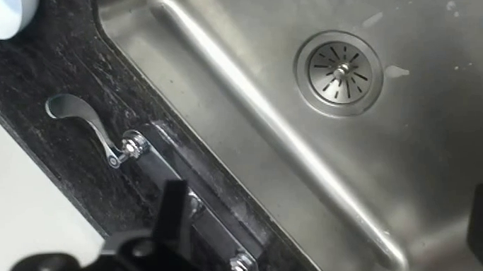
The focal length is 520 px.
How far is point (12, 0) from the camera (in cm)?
65.8
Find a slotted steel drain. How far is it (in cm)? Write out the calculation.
Pixel: (339, 69)
Edges: (295, 73), (381, 73)
Size in pixels = 381 - 295 = 86 px
Actual size ~ 11.1 cm
Depth = focal length * actual size / size in pixels = 520 * 11.1 / 86 = 67.1 cm
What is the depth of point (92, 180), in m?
0.69
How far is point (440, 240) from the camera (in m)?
0.68
